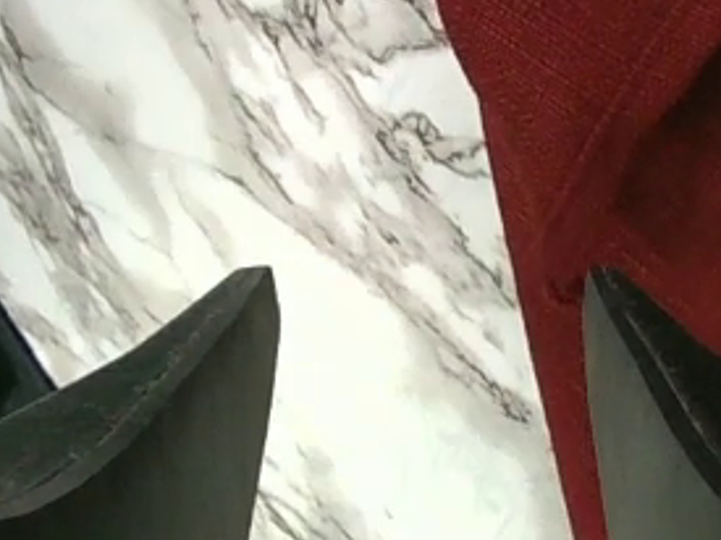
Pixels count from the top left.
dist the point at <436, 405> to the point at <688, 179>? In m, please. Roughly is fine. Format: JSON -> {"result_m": 0.09}
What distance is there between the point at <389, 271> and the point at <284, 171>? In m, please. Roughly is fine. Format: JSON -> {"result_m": 0.04}
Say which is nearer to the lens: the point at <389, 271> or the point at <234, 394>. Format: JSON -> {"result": "point at <234, 394>"}
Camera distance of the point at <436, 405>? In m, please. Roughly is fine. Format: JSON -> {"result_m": 0.24}
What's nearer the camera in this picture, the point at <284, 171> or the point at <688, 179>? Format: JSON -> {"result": "point at <688, 179>"}
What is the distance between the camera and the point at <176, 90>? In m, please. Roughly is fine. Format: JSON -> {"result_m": 0.26}
